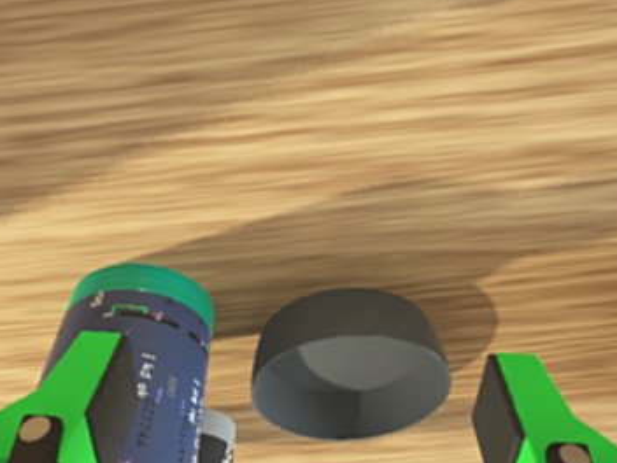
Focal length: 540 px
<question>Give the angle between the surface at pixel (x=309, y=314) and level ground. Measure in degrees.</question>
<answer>83</answer>
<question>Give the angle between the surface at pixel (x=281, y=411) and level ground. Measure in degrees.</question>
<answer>87</answer>
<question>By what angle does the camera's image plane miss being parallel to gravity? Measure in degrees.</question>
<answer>45</answer>
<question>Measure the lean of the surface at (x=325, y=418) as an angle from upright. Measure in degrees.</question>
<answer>5</answer>
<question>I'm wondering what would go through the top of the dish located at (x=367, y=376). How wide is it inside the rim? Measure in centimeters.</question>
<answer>10</answer>
